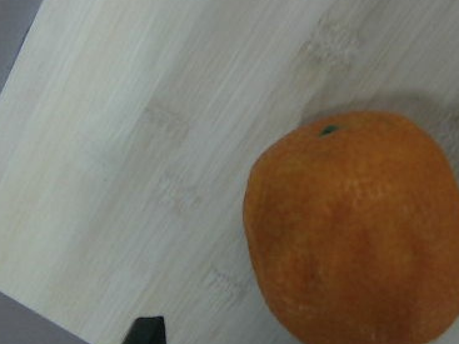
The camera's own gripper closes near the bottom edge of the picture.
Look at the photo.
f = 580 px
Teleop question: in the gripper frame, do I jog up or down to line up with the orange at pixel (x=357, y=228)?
up
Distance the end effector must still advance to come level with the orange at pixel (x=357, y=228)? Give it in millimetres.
7 millimetres
